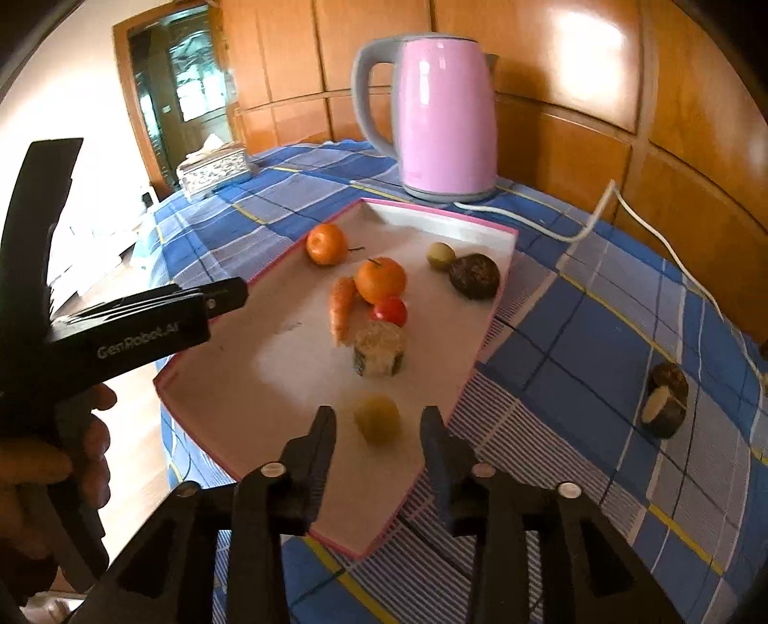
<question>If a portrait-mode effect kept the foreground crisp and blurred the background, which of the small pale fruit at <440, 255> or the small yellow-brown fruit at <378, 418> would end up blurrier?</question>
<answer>the small pale fruit</answer>
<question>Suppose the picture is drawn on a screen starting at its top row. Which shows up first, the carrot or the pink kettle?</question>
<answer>the pink kettle</answer>
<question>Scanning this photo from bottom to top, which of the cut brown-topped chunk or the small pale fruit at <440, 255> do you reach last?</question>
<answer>the small pale fruit</answer>
